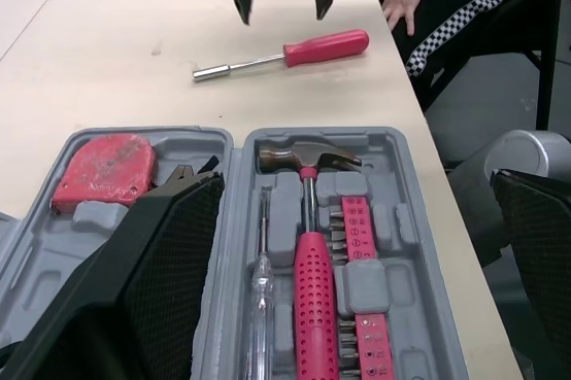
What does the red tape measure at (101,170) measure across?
Probably around 0.058 m.
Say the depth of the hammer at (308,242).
About 0.239 m from the camera.
